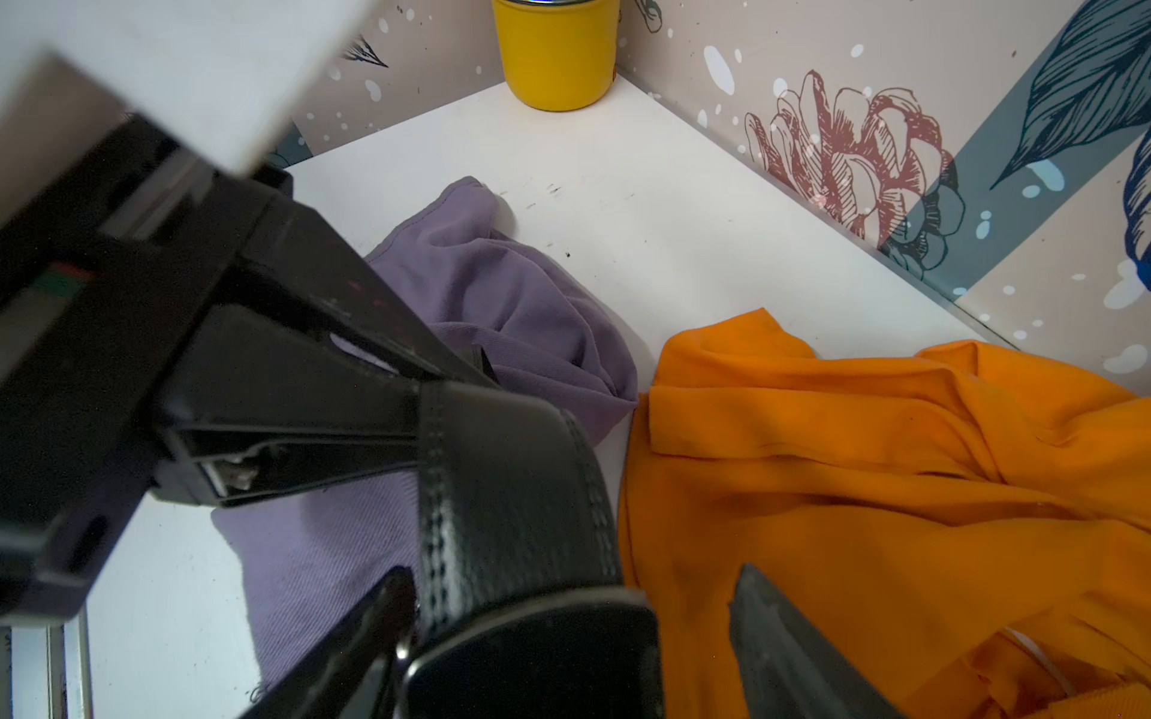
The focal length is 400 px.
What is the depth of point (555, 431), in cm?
8.6
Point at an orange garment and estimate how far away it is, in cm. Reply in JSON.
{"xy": [929, 490], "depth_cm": 25.4}
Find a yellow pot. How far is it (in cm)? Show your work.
Pixel: (557, 36)
Endpoints: (501, 55), (615, 55)
Span in the image = 615 - 501 = 114 px
True span ≈ 14.8 cm
Distance = focal length * true span / span in the image = 400 * 14.8 / 114 = 51.9 cm
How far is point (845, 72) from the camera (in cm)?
41.2
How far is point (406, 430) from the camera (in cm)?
9.3
